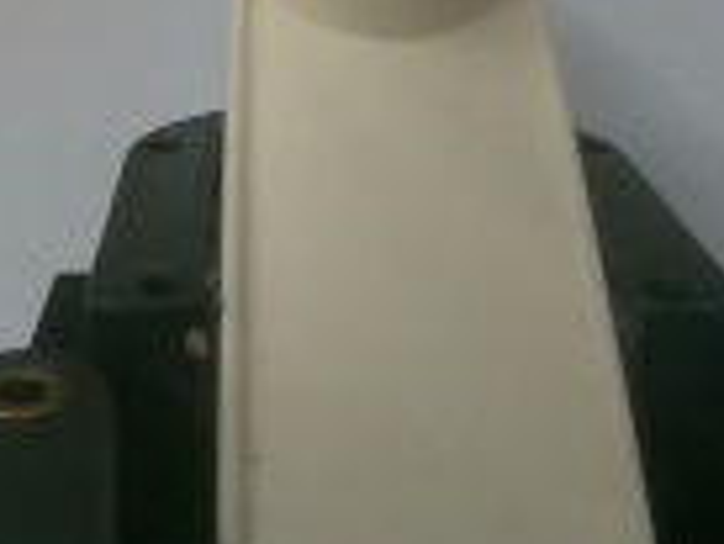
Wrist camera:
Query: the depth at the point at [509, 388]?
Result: around 3.1 inches
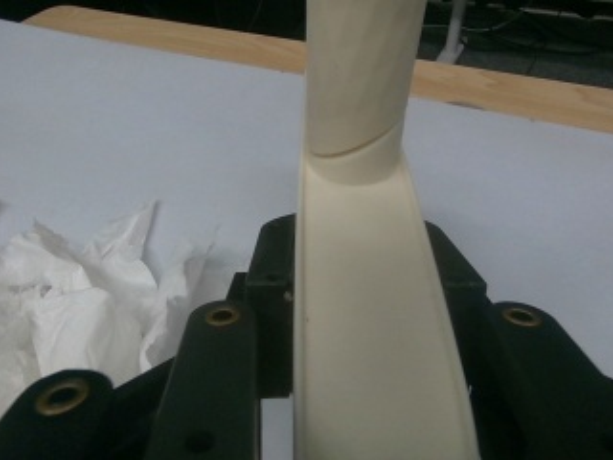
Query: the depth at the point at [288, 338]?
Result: around 3.2 inches
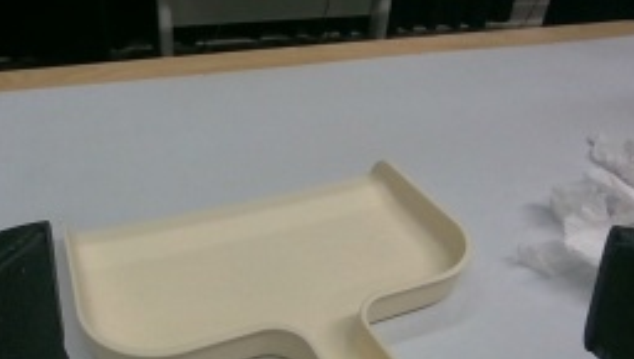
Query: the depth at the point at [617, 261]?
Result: around 3.3 inches
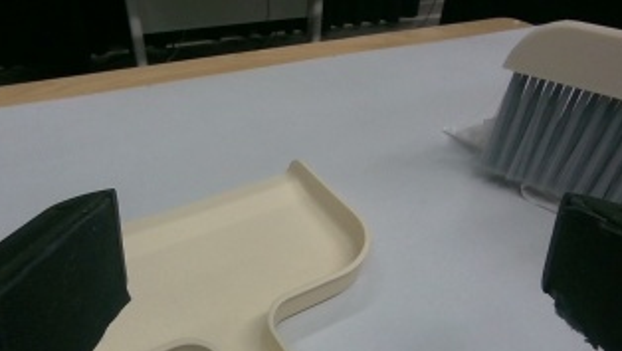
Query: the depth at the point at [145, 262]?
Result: around 8.7 inches
